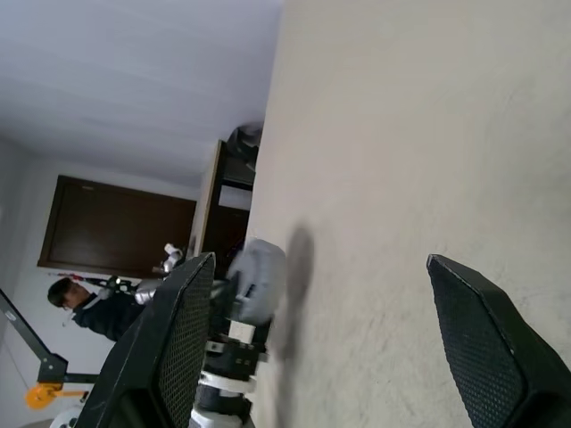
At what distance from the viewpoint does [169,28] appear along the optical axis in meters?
0.865

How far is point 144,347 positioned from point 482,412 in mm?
71

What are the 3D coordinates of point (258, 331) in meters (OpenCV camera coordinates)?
(-0.022, 0.114, 0.342)

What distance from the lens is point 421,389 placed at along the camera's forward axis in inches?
6.68

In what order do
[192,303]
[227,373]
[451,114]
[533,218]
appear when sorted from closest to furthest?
[192,303], [533,218], [451,114], [227,373]

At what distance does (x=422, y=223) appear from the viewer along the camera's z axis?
18.9cm

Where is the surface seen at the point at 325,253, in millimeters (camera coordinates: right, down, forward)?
(39, 36, 314)

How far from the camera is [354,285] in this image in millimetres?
251

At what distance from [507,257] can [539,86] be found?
68mm

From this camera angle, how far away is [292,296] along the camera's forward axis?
1.228 feet

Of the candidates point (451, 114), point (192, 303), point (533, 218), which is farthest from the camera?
point (451, 114)

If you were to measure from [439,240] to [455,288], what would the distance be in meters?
0.094

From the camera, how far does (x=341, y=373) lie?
24.6 cm

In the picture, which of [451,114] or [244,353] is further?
[244,353]

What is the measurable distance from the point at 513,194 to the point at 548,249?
25 millimetres

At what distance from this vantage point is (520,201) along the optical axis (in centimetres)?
13.6

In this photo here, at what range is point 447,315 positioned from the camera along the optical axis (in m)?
0.092

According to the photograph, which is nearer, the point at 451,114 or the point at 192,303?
the point at 192,303

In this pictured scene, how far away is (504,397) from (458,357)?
0.018 m

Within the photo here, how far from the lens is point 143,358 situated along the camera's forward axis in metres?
0.062

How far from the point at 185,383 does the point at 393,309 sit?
0.156 m

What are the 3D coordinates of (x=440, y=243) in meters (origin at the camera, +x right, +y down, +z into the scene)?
(0.079, 0.015, 0.174)
